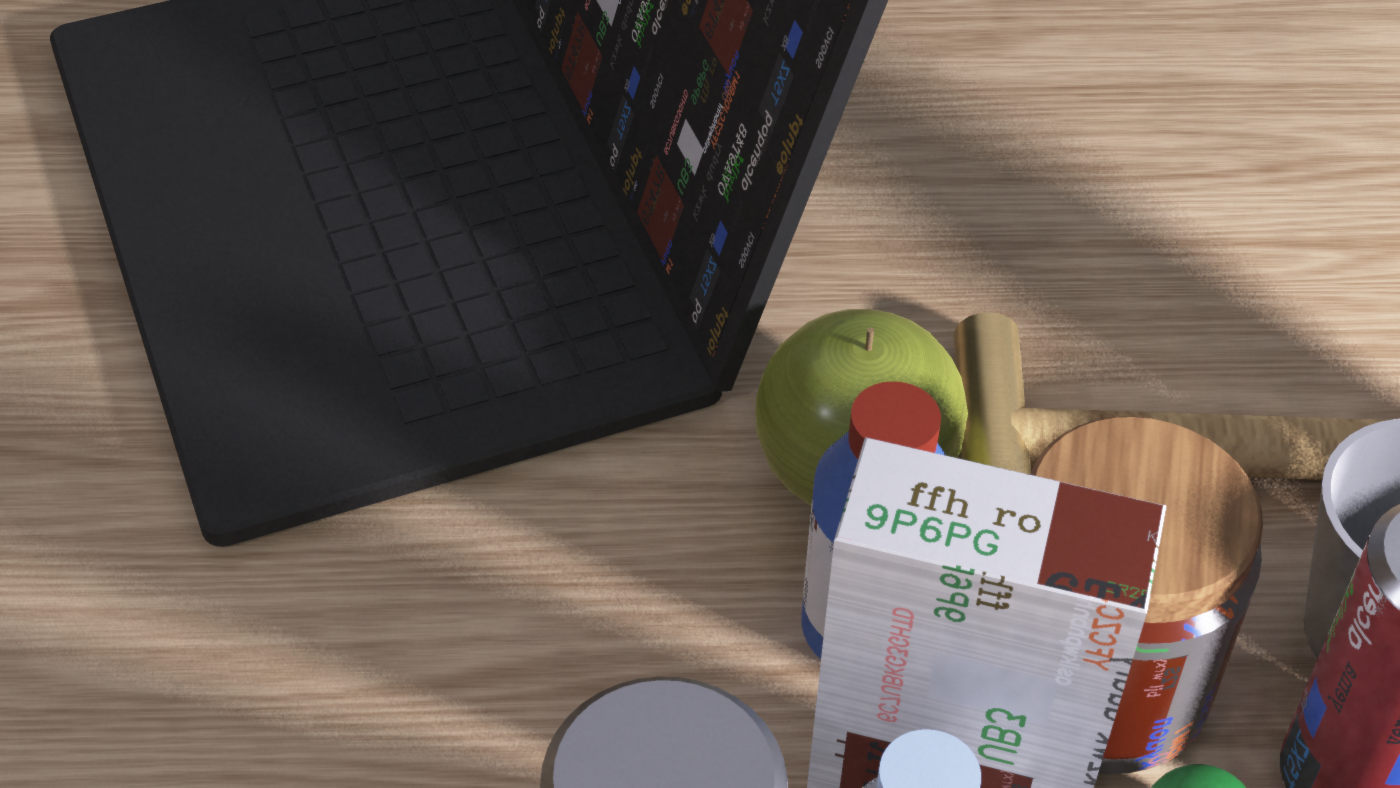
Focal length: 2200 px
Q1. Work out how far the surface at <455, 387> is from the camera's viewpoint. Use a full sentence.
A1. From where the picture was taken, the surface at <455, 387> is about 87.8 cm away.

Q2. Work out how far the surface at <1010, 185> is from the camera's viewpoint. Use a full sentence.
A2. From where the picture was taken, the surface at <1010, 185> is about 97.8 cm away.

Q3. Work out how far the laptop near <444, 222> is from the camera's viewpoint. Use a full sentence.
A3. From where the picture was taken, the laptop near <444, 222> is about 93.8 cm away.

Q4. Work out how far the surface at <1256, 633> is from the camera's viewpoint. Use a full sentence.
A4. From where the picture was taken, the surface at <1256, 633> is about 82.4 cm away.

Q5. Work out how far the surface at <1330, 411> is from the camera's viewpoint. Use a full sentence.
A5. From where the picture was taken, the surface at <1330, 411> is about 89.6 cm away.

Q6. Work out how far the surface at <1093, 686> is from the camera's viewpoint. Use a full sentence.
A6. From where the picture was taken, the surface at <1093, 686> is about 65.1 cm away.

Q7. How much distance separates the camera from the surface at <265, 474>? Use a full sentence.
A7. The distance from the camera to the surface at <265, 474> comes out to 84.9 cm.

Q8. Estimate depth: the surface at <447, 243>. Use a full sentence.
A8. The depth of the surface at <447, 243> is 93.0 cm.

